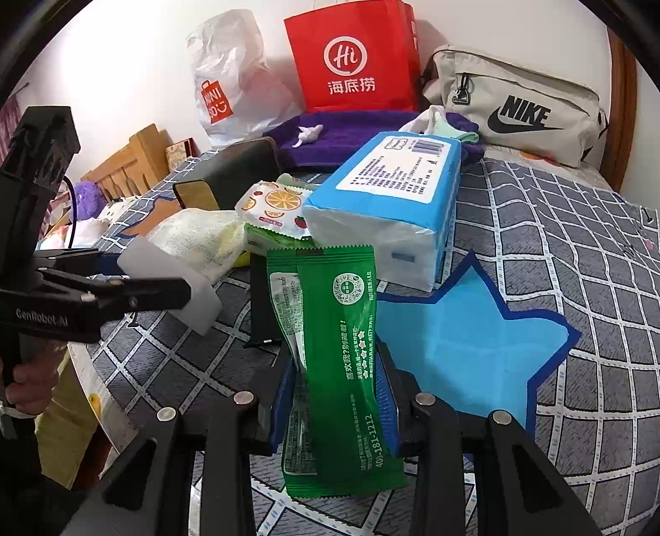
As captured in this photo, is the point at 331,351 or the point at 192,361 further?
the point at 192,361

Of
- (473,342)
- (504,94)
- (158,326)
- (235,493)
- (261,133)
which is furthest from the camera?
(261,133)

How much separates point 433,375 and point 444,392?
0.012 metres

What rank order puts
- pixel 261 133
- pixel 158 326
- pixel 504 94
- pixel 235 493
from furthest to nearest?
pixel 261 133
pixel 504 94
pixel 158 326
pixel 235 493

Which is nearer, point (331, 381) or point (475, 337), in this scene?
point (331, 381)

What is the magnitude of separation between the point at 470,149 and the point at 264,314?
27.7 cm

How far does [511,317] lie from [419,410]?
110mm

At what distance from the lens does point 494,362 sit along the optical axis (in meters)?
0.116

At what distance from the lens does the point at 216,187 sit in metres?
0.244

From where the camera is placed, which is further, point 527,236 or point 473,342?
point 527,236

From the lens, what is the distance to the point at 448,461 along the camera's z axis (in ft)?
0.153

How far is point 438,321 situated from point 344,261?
0.070 m

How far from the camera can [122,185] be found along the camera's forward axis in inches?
42.11

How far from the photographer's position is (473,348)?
0.416ft

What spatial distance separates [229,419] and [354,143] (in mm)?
406

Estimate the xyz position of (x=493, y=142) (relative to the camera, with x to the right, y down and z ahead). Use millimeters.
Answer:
(280, -223, 346)

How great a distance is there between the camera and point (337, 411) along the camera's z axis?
9.4cm

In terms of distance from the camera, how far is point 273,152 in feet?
1.005

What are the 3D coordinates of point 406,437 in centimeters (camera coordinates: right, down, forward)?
(2.2, 4.9, 6.1)

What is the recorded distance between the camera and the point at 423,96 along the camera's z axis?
401 millimetres

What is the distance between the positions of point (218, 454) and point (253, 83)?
56.9 cm

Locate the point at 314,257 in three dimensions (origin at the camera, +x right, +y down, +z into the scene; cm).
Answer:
(-0.8, -0.5, 12.8)

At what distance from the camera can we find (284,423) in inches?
2.95
